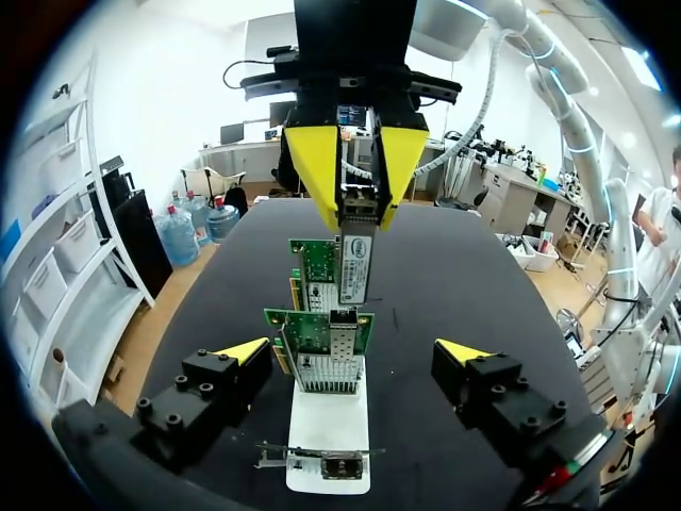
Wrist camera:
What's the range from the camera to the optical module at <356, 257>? 0.4 feet
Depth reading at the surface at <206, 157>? 6.9 feet
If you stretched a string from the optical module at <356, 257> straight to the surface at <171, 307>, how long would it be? 5.2 feet
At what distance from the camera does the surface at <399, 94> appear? 0.4 feet
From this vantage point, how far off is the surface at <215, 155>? 7.6 feet
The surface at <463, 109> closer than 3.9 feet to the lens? no
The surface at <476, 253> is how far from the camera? 1.5 feet
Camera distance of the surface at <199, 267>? 4.7 feet
